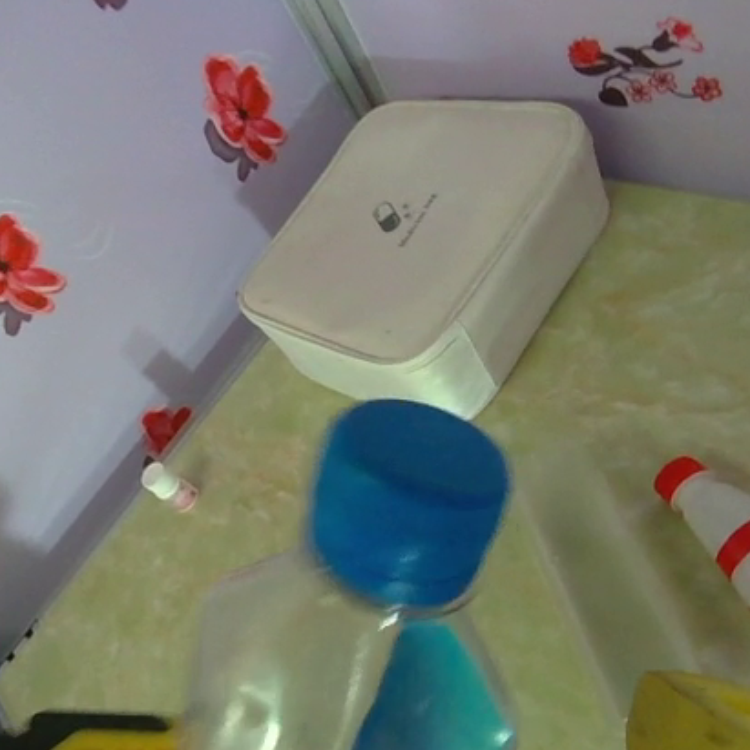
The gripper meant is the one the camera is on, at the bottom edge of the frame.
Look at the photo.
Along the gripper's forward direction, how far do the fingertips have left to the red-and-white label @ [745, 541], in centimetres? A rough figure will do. 25
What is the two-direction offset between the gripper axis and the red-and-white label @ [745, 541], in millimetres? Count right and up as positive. 245, -138
